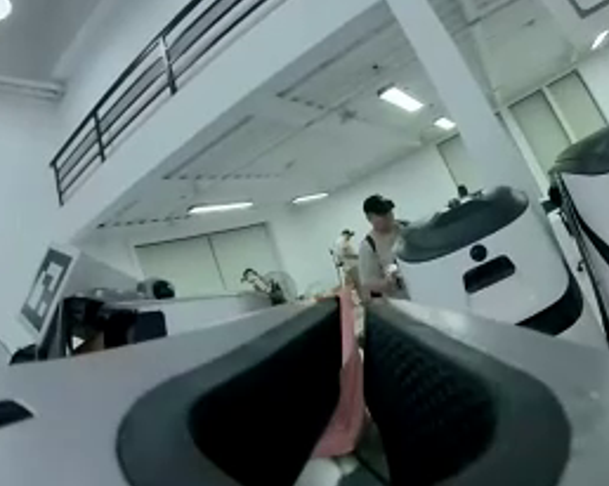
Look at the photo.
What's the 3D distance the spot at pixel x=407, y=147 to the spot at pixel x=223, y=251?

3.951 meters

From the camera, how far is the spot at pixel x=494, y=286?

1.106 meters

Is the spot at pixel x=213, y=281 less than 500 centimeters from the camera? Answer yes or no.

no

